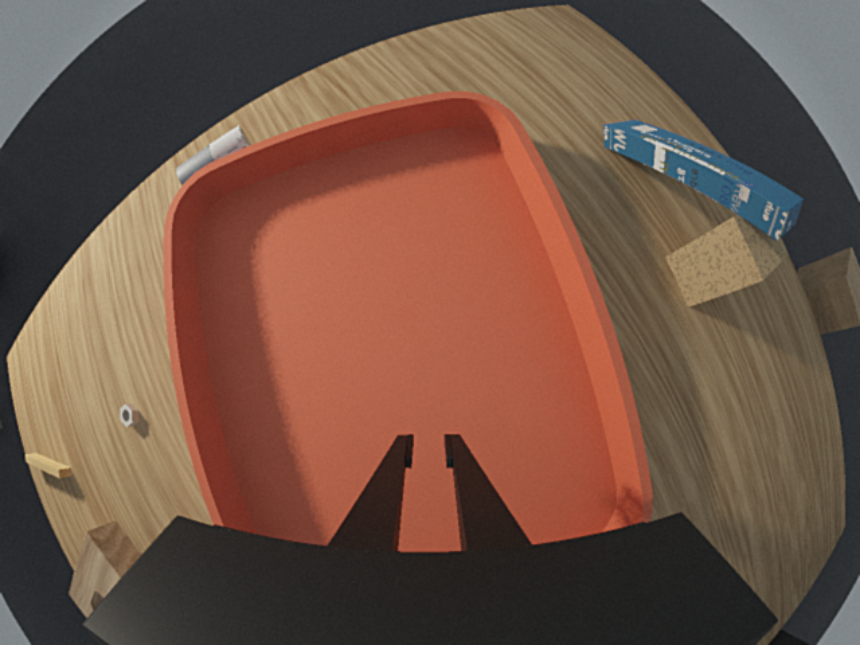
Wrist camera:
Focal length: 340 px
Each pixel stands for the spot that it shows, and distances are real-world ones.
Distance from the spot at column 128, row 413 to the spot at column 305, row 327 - 7 in
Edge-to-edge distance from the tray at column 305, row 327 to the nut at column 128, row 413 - 3 in
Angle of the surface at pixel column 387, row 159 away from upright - 90 deg
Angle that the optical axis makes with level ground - 80 deg
